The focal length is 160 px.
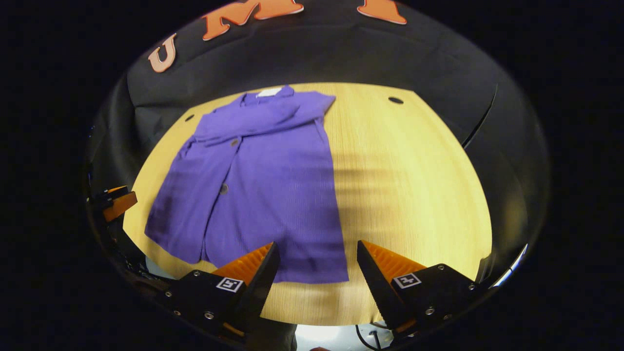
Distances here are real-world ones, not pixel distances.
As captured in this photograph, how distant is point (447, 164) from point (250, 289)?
1.307 ft

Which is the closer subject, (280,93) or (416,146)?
(416,146)

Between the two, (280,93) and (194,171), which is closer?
(194,171)

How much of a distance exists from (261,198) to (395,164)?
0.787 ft

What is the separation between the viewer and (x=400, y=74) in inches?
15.35

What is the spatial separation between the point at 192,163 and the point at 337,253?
368 millimetres

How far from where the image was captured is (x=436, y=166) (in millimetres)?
248

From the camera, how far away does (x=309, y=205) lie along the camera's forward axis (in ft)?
0.728

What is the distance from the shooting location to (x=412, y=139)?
0.966 feet

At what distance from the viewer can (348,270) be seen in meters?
0.167

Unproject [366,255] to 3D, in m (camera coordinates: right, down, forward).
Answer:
(0.045, 0.073, 0.115)

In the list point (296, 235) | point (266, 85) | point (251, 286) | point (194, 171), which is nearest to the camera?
point (251, 286)

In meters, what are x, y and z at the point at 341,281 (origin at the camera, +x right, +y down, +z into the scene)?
(0.035, 0.145, 0.158)

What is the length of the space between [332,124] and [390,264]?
1.065 ft

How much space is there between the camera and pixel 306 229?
20.1 cm

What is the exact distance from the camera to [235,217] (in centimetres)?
21.4

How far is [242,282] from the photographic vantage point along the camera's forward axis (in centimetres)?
6.8

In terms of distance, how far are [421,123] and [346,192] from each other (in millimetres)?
333

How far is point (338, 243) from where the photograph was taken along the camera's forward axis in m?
0.188

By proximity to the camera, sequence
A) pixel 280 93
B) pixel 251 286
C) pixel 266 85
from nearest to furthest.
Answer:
pixel 251 286 < pixel 280 93 < pixel 266 85

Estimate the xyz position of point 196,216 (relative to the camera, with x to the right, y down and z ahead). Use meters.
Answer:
(-0.206, 0.072, 0.213)

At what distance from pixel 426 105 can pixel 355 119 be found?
348 mm

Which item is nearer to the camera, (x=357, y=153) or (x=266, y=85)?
(x=357, y=153)
